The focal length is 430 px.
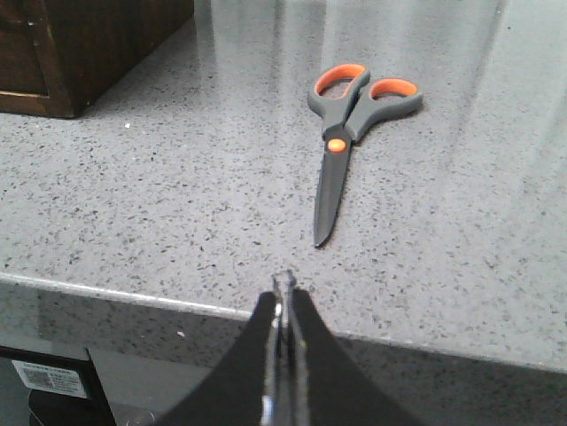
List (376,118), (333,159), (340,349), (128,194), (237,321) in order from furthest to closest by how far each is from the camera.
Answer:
(376,118), (333,159), (128,194), (237,321), (340,349)

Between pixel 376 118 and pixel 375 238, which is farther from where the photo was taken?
pixel 376 118

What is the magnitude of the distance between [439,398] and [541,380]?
37 millimetres

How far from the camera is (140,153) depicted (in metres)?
0.253

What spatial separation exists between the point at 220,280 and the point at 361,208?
3.28 inches

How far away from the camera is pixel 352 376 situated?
0.067 metres

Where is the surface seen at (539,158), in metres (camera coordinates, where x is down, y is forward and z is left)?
(-0.028, 0.269, -0.156)

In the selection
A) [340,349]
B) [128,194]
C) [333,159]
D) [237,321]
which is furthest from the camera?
[333,159]

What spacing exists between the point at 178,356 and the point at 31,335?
2.66 inches

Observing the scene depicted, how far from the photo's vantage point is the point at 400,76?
365 mm

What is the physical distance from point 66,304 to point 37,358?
98 mm

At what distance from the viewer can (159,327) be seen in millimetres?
177

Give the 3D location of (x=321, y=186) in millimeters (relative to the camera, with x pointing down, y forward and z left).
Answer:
(-9, 230, -18)

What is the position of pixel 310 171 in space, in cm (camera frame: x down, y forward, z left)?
(-1.8, 24.6, -1.3)

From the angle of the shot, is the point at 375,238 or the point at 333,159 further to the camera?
the point at 333,159

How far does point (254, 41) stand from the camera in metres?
0.421

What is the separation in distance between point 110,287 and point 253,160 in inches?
4.37

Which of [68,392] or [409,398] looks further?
[68,392]

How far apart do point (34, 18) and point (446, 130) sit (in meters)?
0.258

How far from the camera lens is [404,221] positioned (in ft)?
0.705

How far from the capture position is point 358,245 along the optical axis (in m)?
0.200

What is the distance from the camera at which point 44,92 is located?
0.273 metres

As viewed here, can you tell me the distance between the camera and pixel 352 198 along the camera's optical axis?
0.228 metres
